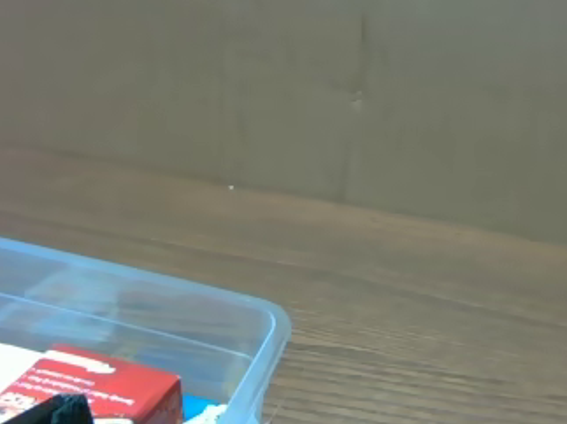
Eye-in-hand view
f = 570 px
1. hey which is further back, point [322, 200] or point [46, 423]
Point [322, 200], it's more distant.
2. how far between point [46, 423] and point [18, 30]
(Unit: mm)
It's about 693 millimetres.
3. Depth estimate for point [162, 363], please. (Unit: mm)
I'd say 326 millimetres.
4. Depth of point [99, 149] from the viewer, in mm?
Somewhere near 719 millimetres.
